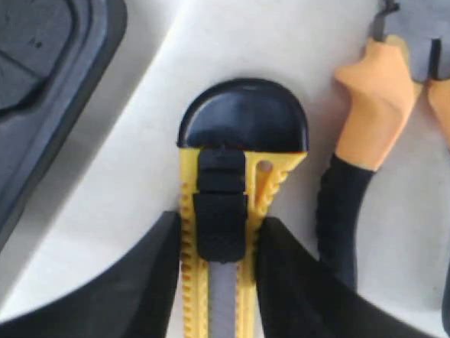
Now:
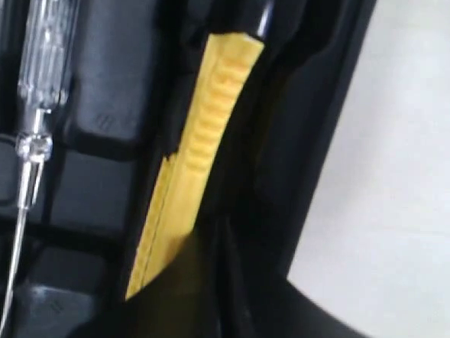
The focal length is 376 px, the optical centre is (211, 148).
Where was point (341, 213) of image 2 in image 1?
[84, 270]
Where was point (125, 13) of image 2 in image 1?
out of view
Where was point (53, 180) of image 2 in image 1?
out of view
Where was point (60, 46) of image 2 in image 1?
out of view
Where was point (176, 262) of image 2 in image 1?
on the gripper
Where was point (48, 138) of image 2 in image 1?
out of view
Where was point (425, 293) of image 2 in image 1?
out of view
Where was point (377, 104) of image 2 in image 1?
[143, 176]
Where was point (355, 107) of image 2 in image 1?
[120, 171]
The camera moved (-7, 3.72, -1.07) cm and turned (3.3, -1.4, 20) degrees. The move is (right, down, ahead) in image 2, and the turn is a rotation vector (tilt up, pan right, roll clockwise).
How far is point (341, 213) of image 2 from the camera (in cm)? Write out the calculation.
Same point in image 1: (84, 270)
Lens distortion: small
With the camera's turn undone = (84, 270) rotated by (-3.3, 1.4, -20) degrees = (145, 329)
Shift in x = 145 - 341 = -196 px
Pixels from centre = 145 - 211 = -66 px
Depth = (focal length * move right - pixels from centre * move ahead) / shift = (376 * (-7) - (-66) * (-1.07)) / (-196) = (-2632 - 70.62) / (-196) = -2702.62 / (-196) = 13.8 cm
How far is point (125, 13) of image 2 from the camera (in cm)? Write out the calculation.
Same point in image 1: out of view, so can't triangulate
Depth by eye ≈ 9.9 cm
